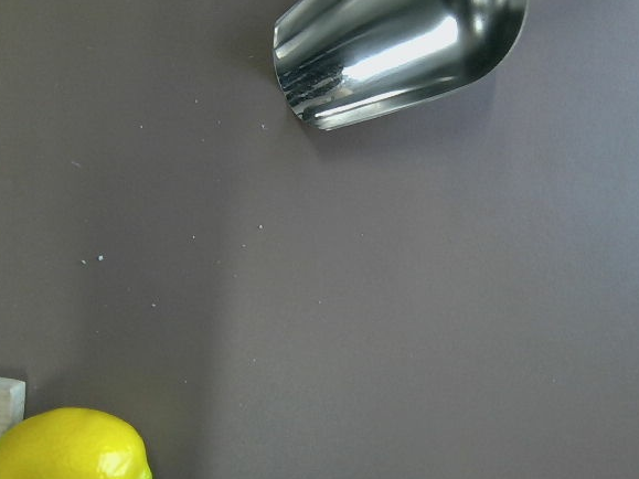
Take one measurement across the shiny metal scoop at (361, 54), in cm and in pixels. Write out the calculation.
True size ≈ 13.5 cm
Edge pixels: (273, 54), (507, 54)
Size in the image = 507 - 273 = 234 px
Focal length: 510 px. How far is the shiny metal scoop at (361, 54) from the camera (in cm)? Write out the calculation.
Depth = focal length * true size / size in the image = 510 * 13.5 / 234 = 29.4 cm
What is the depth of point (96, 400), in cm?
33.1
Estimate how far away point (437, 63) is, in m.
0.30
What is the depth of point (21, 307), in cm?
32.5
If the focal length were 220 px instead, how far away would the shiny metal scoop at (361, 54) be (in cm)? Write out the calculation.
Depth = focal length * true size / size in the image = 220 * 13.5 / 234 = 12.7 cm
